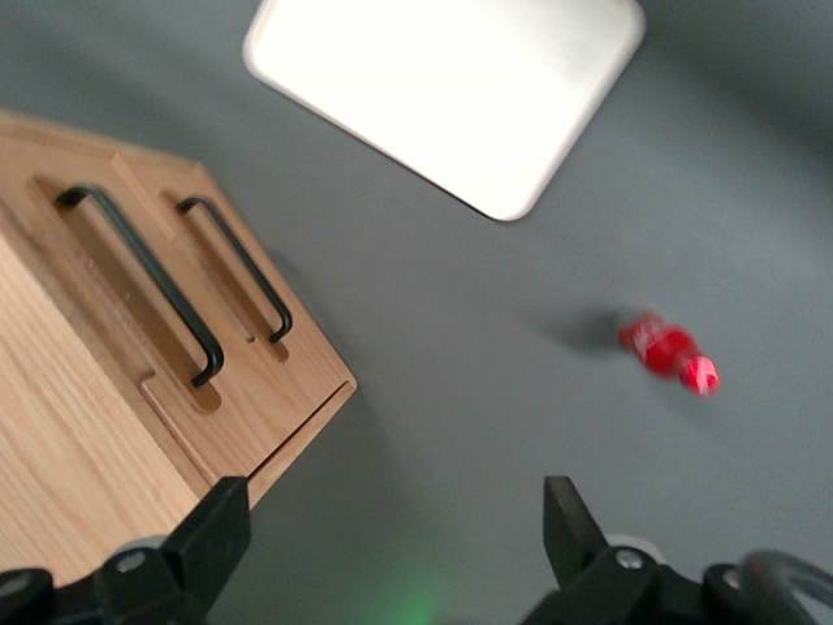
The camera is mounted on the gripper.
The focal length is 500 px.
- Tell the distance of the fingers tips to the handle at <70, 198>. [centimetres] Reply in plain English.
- 34.3 cm from the fingertips.
